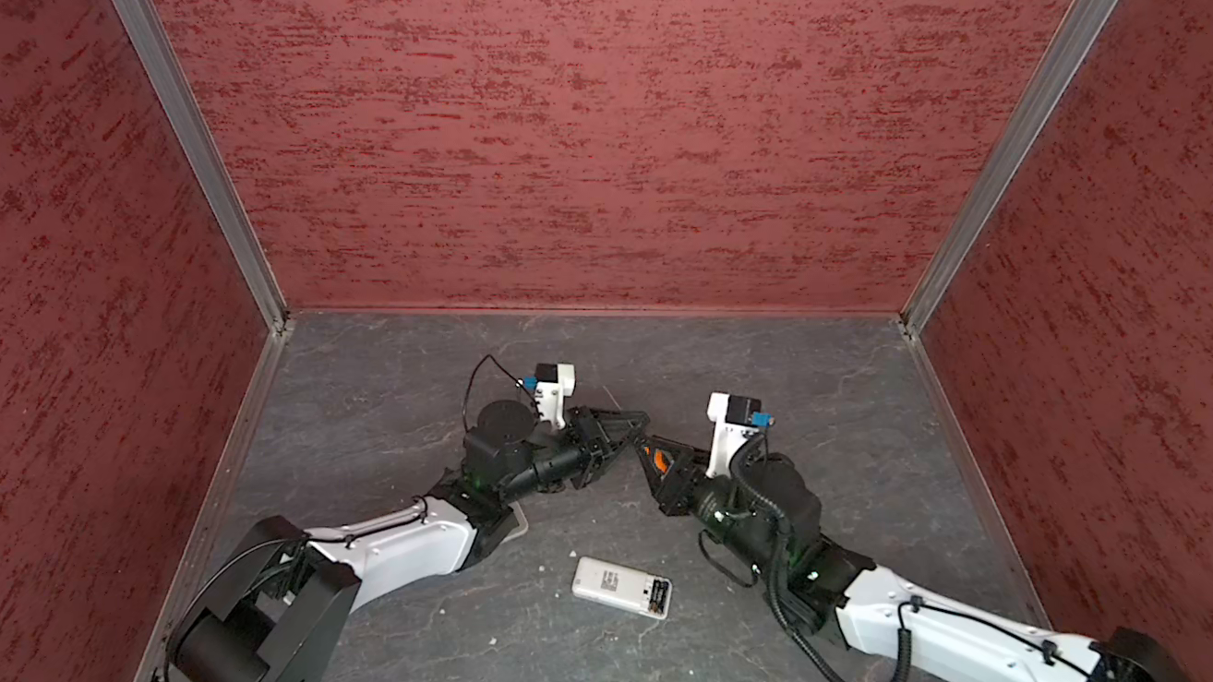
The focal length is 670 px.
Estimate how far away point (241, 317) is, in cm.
116.1
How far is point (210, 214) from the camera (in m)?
1.06
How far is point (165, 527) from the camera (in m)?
0.94
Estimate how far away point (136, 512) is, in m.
0.87
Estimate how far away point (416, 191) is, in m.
1.07
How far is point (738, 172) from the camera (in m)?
1.04
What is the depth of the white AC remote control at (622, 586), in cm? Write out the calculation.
Edges: (573, 574), (671, 598)
Physical span ≈ 13.3 cm
Apparent span = √((671 - 573)² + (598 - 574)²) = 101 px
Distance = focal length × physical span / apparent span = 670 × 13.3 / 101 = 88.2 cm
